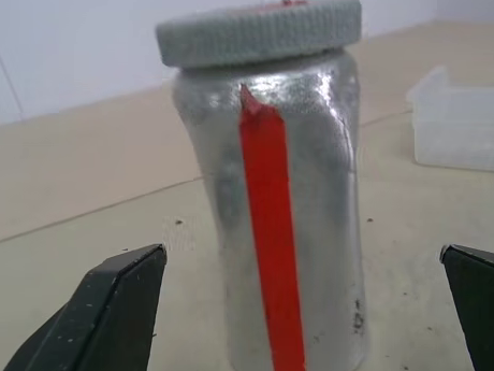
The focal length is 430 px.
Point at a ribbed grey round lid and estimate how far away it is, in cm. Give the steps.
Position in the image: (290, 28)
Edges: (160, 48), (360, 17)
Span in pixels = √((360 - 160)² + (48 - 17)²) = 202 px
True span ≈ 4.3 cm
Depth = focal length × true span / span in pixels = 430 × 4.3 / 202 = 9.2 cm
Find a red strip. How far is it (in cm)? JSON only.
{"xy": [261, 125], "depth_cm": 9.2}
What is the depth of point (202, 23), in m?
0.084
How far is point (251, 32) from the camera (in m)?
0.084
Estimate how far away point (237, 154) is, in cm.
9.7
